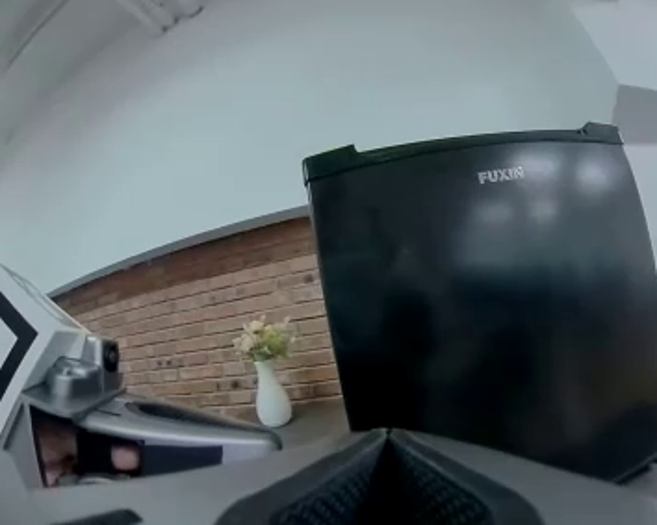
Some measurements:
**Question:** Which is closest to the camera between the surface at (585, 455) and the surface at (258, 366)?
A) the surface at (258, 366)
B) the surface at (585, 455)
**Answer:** B

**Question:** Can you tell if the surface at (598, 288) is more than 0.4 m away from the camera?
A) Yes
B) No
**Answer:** B

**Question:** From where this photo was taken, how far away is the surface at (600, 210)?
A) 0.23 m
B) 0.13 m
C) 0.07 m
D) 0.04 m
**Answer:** A

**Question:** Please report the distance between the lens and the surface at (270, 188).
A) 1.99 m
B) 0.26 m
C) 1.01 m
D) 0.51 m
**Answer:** C

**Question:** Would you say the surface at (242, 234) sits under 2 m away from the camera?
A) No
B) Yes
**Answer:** B

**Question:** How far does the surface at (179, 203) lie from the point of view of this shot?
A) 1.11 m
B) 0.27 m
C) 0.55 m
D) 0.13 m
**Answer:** A

